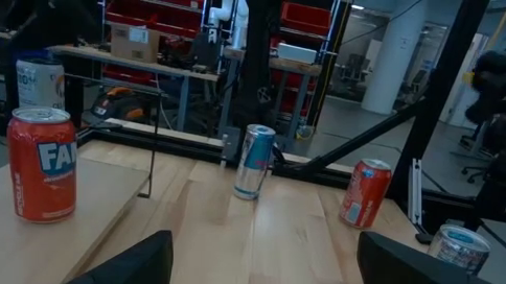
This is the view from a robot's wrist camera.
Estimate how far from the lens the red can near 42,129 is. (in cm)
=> About 34.3 centimetres.
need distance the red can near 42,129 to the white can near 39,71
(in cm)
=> About 10.3 centimetres.
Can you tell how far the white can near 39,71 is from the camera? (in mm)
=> About 398 millimetres.
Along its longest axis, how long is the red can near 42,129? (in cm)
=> About 12.8 centimetres.
